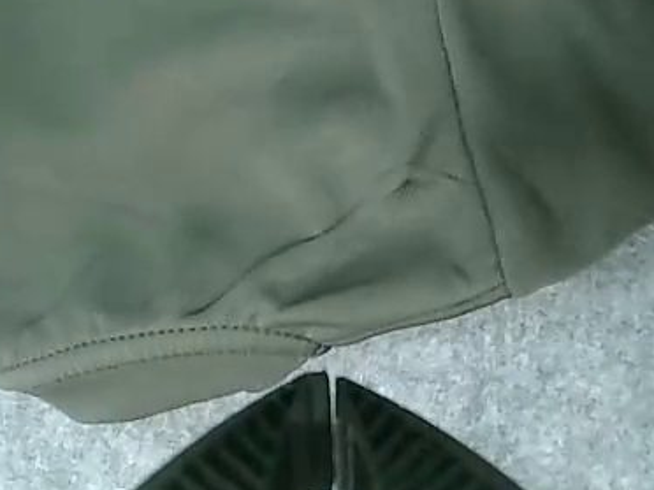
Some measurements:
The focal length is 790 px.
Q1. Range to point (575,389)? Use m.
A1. roughly 0.193 metres

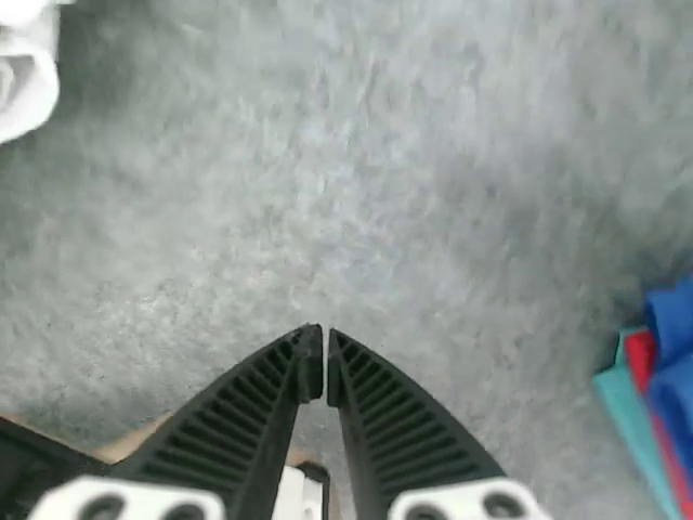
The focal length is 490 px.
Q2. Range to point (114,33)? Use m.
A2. roughly 0.187 metres

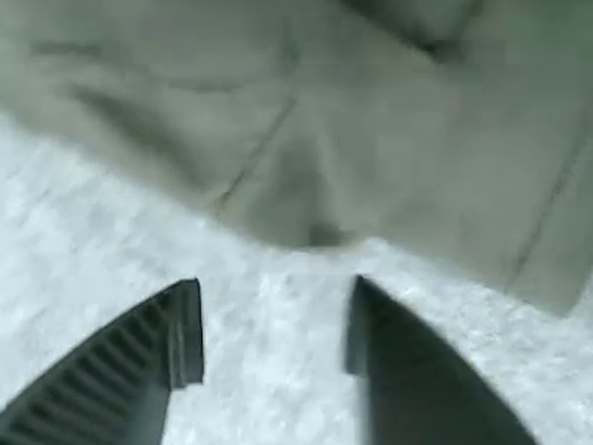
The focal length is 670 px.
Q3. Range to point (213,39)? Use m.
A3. roughly 0.203 metres

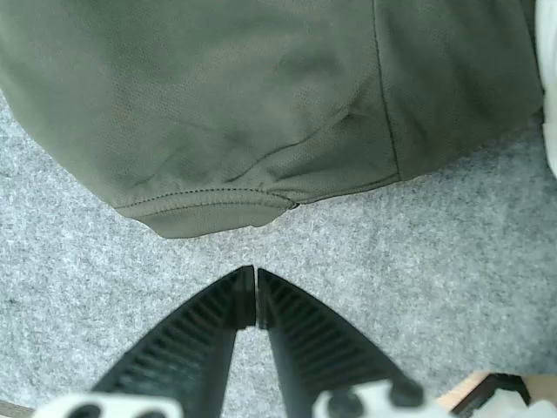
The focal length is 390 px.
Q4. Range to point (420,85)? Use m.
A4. roughly 0.164 metres

